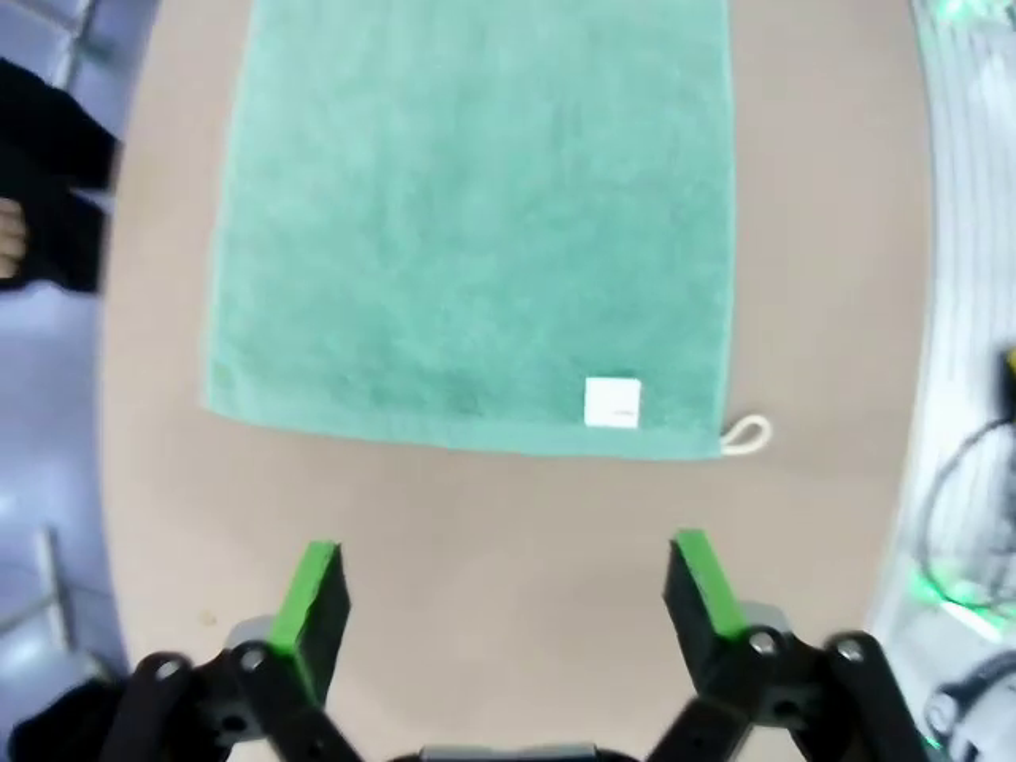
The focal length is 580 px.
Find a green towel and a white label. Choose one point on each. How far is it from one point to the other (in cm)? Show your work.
Green towel: at (473, 242), depth ≈ 33.6 cm
White label: at (611, 400), depth ≈ 34.0 cm
Gap across the image ≈ 12.6 cm
Depth gap = 34.0 - 33.6 = 0.4 cm
Distance = sqrt(gap across the image^2 + depth gap^2) = sqrt(12.6^2 + 0.4^2) = 12.6 cm
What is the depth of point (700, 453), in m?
0.34
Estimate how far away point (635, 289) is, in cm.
33.2
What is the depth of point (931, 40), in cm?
40.8
